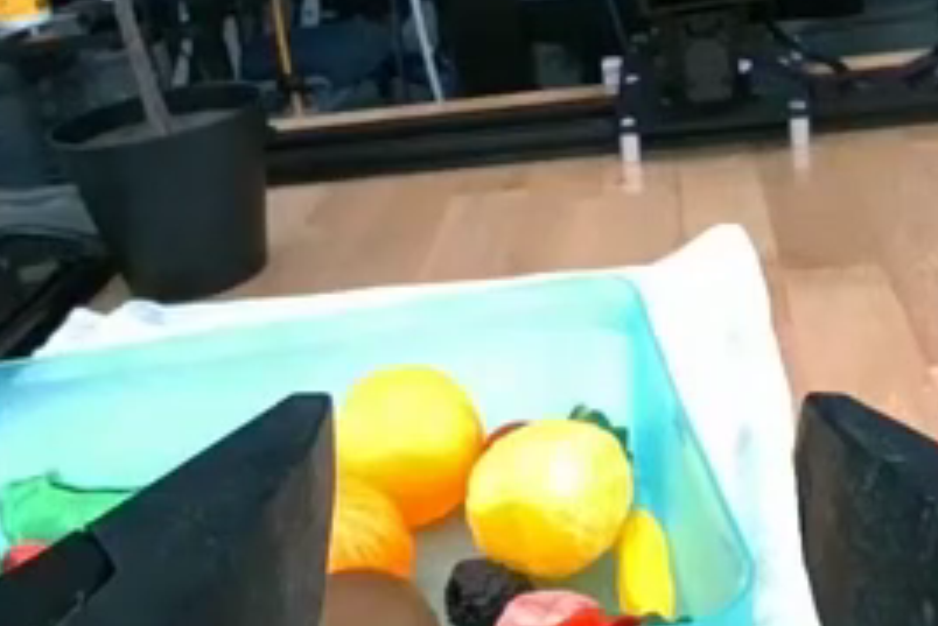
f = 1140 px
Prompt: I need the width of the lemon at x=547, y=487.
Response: 4.5 centimeters

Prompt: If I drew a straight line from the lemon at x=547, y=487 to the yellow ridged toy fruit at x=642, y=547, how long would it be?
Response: 3.1 centimeters

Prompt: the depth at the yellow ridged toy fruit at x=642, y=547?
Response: 32.2 centimeters

